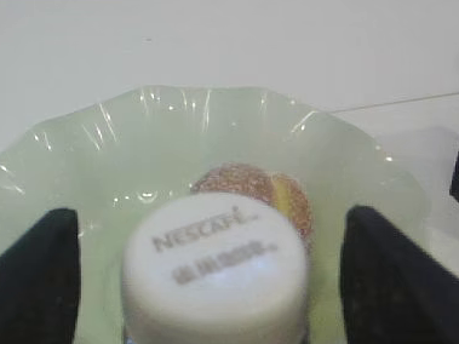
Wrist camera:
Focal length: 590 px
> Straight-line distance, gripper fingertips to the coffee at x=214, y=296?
It's 30 mm.
